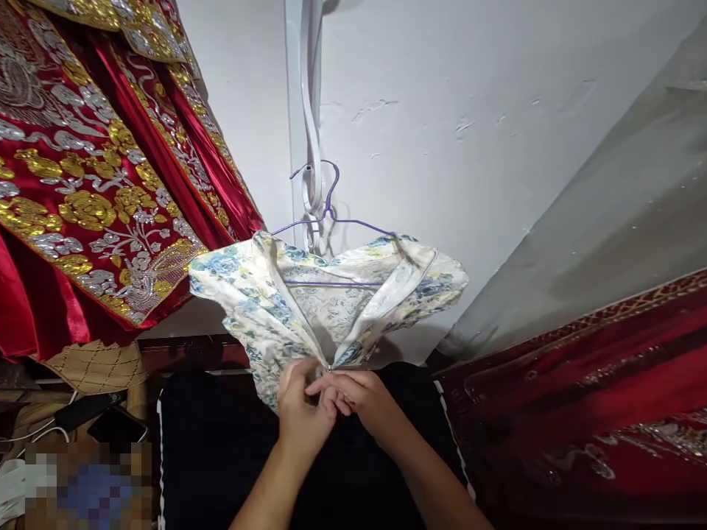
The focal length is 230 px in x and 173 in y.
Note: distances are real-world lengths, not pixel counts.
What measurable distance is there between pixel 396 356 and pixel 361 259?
2.585ft

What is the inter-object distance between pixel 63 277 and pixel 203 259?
0.160 meters

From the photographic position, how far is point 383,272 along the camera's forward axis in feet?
1.305

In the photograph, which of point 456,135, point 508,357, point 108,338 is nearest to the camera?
point 108,338

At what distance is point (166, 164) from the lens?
0.819 ft

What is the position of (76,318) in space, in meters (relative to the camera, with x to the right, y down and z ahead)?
(-0.282, 0.078, 0.162)

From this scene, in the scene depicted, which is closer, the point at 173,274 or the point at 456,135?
the point at 173,274

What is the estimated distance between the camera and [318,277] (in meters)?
0.373

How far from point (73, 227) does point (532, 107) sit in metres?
0.594

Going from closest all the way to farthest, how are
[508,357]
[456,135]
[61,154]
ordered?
[61,154] < [456,135] < [508,357]

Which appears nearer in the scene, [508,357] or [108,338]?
[108,338]

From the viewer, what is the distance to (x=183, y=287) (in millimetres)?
311

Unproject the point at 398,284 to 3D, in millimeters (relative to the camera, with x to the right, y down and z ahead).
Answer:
(53, 34, 351)

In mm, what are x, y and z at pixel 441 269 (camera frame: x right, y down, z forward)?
(113, 7, 388)

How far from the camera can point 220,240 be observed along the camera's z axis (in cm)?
37.7

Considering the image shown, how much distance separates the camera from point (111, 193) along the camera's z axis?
0.556ft

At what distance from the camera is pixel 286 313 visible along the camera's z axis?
0.311 m

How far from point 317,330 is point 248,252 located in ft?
0.739

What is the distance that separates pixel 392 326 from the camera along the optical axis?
0.413 metres

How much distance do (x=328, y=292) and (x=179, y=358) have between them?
1.165 metres

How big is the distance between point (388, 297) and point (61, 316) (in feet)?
1.254

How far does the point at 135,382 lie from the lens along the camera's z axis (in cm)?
36.2
